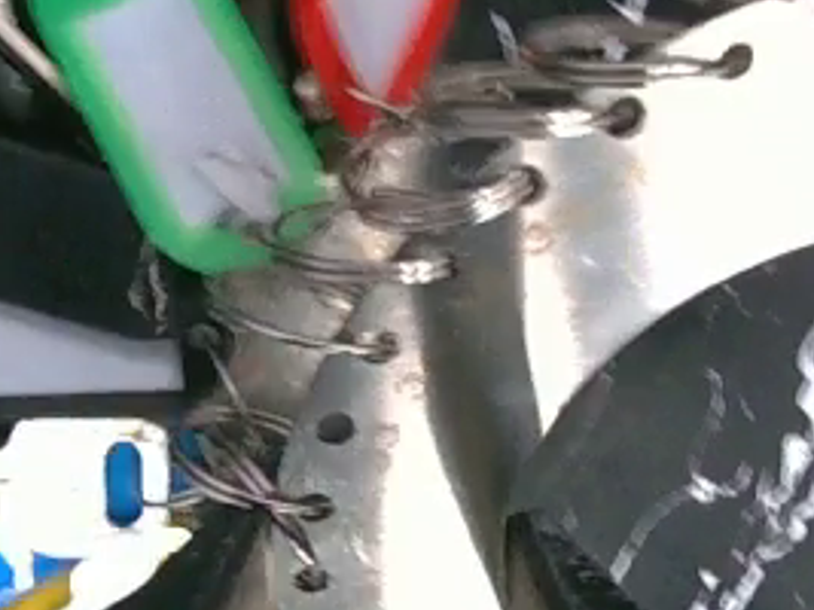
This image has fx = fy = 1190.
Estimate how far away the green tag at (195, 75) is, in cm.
14.1
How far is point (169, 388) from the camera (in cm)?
16.5
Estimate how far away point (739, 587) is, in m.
0.273
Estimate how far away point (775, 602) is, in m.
0.282
